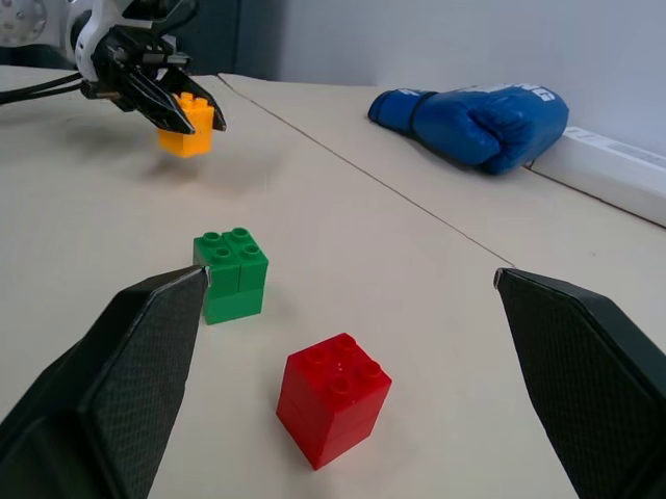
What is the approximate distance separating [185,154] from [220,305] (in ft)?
0.53

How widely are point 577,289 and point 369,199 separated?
1.013 feet

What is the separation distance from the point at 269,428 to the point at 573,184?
0.55 m

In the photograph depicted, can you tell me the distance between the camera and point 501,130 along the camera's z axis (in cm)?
47.3

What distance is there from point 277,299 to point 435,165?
0.34 meters

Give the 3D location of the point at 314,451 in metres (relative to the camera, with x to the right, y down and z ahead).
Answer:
(-0.005, 0.077, 0.155)

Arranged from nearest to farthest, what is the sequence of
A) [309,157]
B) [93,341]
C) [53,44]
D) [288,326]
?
[93,341], [288,326], [53,44], [309,157]

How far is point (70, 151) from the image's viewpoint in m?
0.33

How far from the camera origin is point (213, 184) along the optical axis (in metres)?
0.34

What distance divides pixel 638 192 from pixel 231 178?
0.49m

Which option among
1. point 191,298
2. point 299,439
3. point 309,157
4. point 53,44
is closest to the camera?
point 191,298

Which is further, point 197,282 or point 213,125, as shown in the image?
point 213,125

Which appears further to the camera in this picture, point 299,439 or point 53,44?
point 53,44

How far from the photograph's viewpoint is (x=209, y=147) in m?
0.33

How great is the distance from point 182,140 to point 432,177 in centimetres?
27.8

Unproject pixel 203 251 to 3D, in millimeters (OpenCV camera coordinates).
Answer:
(-62, 1, 204)

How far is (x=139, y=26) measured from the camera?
299 millimetres

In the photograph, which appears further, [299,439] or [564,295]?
[299,439]

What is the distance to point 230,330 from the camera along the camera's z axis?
0.691ft

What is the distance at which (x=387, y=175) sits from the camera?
441 millimetres

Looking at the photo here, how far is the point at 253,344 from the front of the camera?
205 millimetres

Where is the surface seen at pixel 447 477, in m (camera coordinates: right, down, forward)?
(0.049, 0.093, 0.166)

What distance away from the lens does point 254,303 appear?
21.8 cm
